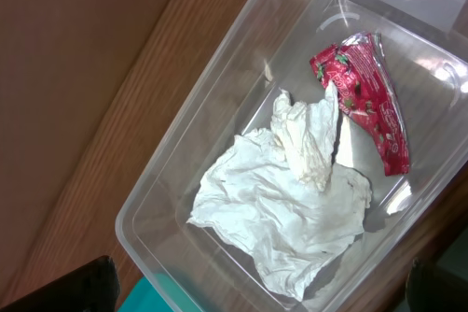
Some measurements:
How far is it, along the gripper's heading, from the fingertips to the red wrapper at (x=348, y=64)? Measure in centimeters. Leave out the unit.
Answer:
22.7
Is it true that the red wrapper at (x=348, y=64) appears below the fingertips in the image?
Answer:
no
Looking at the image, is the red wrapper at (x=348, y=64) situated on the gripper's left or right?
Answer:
right
